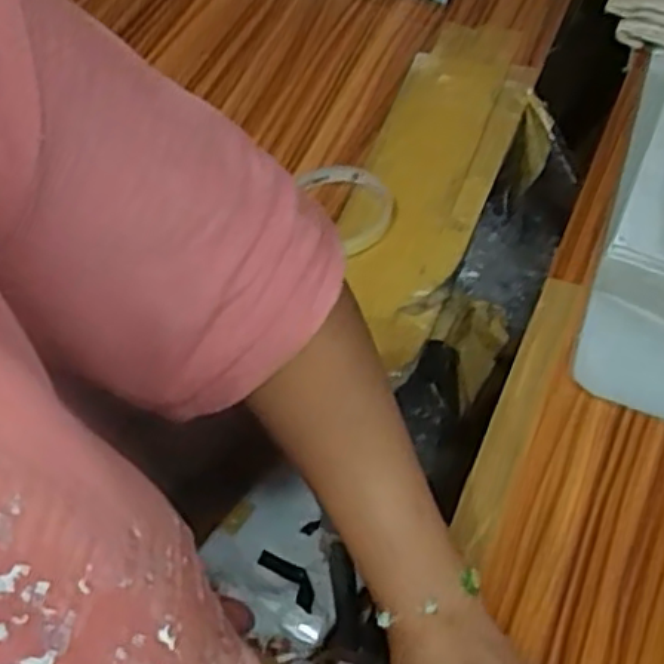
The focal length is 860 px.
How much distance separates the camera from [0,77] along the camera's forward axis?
215 mm

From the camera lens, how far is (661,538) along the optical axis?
1.668 ft

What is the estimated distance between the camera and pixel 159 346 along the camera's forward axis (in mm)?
333

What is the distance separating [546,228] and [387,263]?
0.239 metres

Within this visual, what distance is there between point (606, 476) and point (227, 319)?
0.297 metres

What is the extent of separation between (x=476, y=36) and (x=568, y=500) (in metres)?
0.480

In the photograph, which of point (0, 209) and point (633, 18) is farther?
point (633, 18)

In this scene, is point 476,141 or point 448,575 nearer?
point 448,575

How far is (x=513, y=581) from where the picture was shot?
501 mm

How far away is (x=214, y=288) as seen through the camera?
330 millimetres

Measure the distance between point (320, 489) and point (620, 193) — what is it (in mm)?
403

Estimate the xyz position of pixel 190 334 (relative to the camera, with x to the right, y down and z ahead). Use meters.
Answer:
(-0.055, 0.001, 0.339)

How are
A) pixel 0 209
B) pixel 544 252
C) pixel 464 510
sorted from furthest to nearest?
pixel 544 252
pixel 464 510
pixel 0 209

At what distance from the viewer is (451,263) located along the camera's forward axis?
0.632m

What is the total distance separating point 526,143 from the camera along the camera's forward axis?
29.44 inches

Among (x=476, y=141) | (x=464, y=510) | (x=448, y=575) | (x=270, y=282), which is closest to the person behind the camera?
(x=270, y=282)

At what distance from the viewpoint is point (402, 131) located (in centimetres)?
75.5

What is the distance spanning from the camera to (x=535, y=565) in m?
0.504

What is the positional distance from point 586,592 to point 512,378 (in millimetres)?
149

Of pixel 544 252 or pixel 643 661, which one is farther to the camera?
pixel 544 252

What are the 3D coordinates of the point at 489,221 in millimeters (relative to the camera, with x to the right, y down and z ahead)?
(145, -101, 785)

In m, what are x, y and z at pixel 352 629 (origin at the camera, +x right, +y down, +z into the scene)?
(0.032, 0.465, 1.335)

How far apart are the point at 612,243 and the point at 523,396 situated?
15.2 cm
